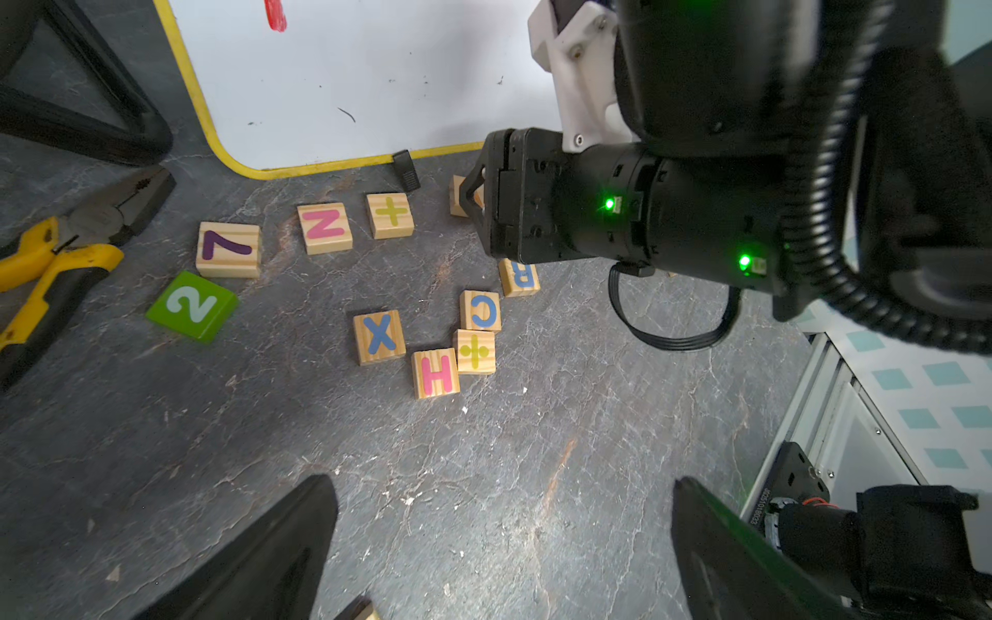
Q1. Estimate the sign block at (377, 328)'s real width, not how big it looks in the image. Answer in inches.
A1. Around 1.2 in across.

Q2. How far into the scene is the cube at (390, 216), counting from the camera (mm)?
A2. I'd say 263 mm.

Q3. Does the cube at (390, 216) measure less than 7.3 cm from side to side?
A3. Yes

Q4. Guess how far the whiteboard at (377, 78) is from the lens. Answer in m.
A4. 0.234 m.

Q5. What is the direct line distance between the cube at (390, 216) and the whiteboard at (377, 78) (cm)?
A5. It's about 8.5 cm.

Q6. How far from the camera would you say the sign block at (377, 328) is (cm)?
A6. About 23.2 cm from the camera.

